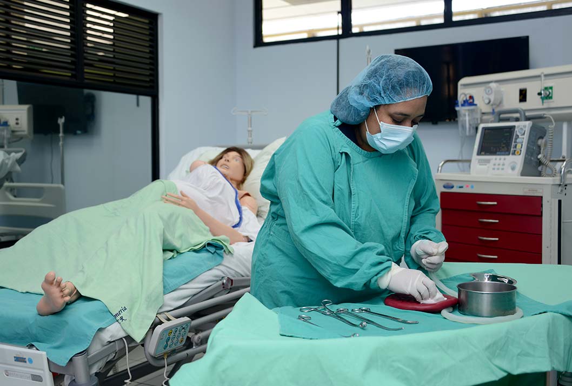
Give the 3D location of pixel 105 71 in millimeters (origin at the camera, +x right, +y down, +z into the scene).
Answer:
(-1321, -889, 3912)

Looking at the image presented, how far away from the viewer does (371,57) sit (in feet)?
14.5

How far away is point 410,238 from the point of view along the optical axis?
1549 millimetres

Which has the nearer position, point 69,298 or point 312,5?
point 69,298

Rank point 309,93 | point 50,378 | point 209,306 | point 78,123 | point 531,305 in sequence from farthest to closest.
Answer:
point 309,93 → point 78,123 → point 209,306 → point 50,378 → point 531,305

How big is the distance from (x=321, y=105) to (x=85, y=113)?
6.51 ft

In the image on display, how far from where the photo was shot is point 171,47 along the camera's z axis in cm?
436

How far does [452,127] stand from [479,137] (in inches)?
37.3

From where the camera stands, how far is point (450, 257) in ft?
10.5

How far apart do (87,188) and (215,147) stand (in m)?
1.00

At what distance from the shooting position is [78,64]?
3.71 metres

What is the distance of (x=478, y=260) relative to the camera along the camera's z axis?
310cm

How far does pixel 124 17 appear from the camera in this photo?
405 centimetres

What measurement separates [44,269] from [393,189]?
1439mm

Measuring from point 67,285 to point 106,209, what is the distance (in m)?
0.85

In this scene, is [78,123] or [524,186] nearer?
[524,186]

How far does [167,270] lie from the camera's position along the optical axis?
82.1 inches

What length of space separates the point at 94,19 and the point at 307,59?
1.84 meters

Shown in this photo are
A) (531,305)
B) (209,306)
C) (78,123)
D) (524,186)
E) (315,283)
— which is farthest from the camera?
(78,123)

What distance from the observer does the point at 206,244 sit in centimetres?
233

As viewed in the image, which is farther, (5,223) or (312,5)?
(312,5)

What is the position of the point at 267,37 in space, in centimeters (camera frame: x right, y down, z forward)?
(-18, -148, 506)

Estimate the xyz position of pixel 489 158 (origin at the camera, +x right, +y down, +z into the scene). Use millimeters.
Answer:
(1183, -203, 3105)
